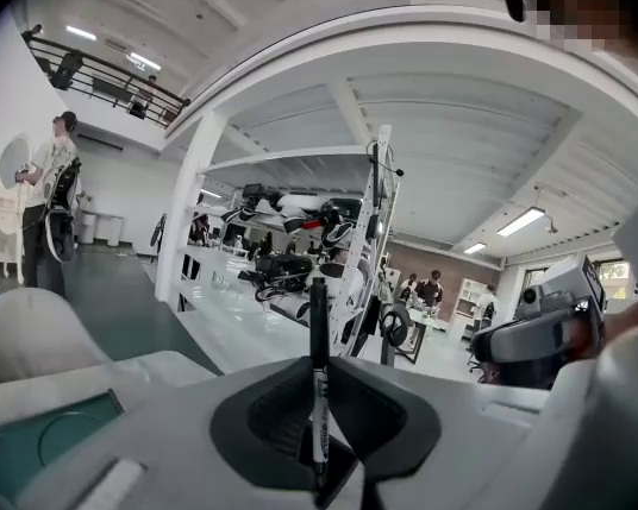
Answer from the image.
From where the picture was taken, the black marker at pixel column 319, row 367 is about 0.3 feet away.
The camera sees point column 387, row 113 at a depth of 5.3 feet.
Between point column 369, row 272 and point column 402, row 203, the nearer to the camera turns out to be point column 369, row 272.
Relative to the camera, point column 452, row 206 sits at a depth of 10.0 feet.
